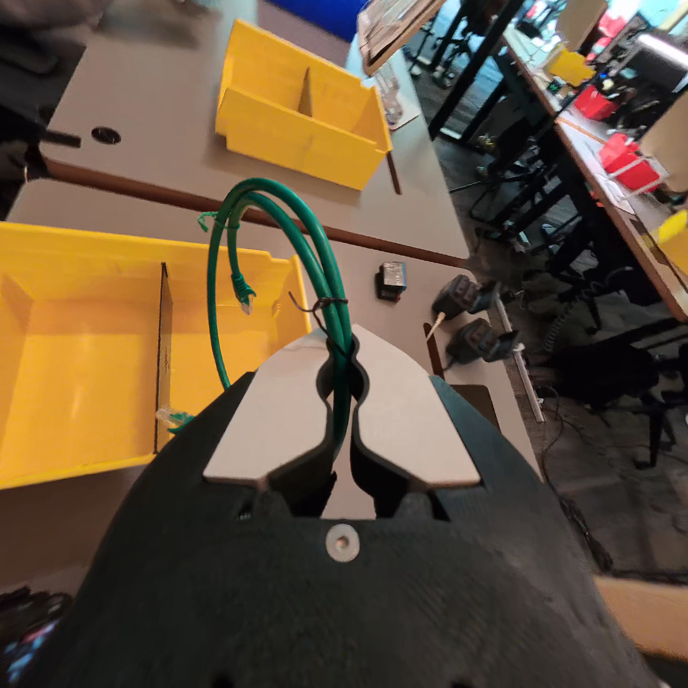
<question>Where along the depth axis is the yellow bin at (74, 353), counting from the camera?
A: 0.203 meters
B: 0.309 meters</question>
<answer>B</answer>
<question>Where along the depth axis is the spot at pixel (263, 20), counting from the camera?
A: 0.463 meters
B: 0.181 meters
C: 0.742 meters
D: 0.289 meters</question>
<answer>C</answer>
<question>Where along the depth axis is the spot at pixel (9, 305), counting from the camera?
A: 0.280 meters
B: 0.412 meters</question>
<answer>A</answer>
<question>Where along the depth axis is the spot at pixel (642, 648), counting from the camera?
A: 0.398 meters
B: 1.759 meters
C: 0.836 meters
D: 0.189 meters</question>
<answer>D</answer>
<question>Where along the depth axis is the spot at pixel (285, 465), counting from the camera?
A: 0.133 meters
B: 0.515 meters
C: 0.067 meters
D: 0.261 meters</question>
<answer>C</answer>
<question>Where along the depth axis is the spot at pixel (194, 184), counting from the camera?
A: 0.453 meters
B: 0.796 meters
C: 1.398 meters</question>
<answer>A</answer>
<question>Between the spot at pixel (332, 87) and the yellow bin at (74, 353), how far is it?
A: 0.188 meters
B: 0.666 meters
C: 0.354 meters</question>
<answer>B</answer>
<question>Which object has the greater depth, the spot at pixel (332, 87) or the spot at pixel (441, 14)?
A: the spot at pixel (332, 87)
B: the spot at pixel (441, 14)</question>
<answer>B</answer>
